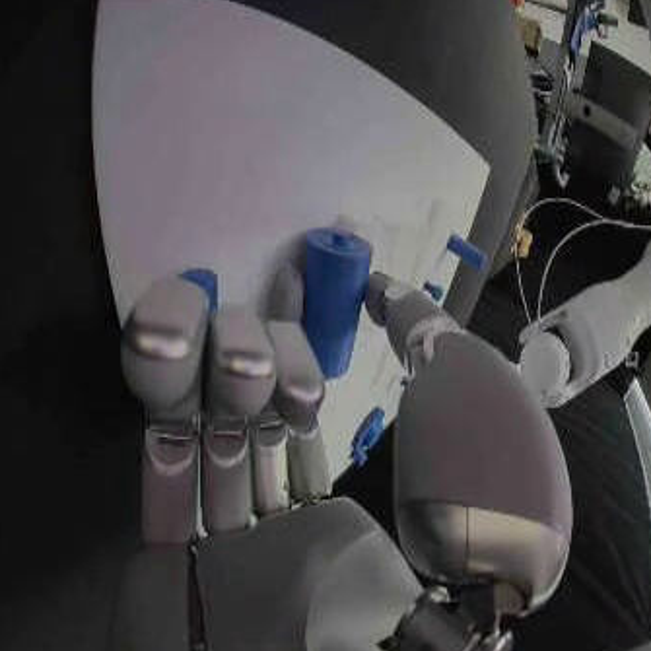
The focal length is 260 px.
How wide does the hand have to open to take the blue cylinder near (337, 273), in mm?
~28 mm.
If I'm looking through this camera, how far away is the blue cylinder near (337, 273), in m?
~0.116 m.
